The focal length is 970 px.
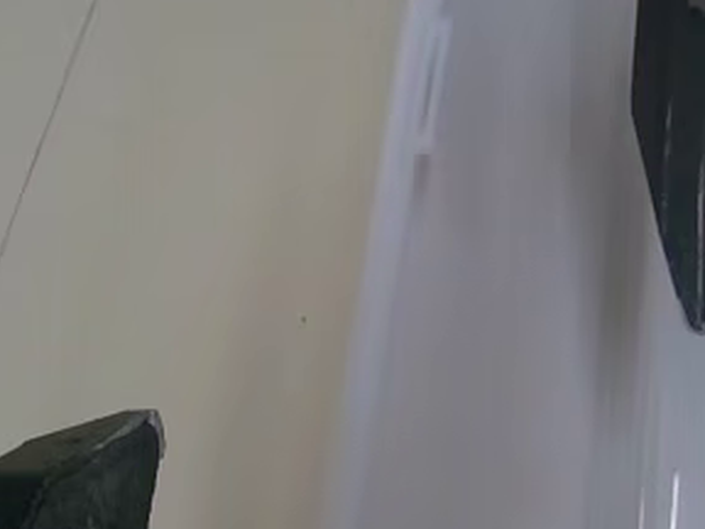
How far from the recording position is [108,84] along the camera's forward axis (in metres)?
0.310

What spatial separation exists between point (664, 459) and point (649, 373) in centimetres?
2.1

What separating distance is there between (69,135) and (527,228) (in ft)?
0.550

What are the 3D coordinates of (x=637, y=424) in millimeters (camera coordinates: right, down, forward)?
(66, 37, 218)

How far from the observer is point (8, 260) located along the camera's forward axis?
0.290 meters

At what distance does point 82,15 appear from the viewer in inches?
12.78

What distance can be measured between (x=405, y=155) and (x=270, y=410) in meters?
0.113

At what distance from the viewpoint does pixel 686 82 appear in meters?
0.184

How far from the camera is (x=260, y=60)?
0.982ft

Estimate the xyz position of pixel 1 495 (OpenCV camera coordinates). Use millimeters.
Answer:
(-27, 18, 75)

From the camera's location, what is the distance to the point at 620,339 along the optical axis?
228mm

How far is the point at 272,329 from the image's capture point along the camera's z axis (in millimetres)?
259

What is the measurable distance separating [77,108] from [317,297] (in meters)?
0.106

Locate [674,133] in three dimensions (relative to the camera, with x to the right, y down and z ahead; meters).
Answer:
(0.062, -0.025, 0.186)

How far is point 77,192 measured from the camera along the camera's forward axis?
29.5cm

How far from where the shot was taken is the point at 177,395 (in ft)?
0.846
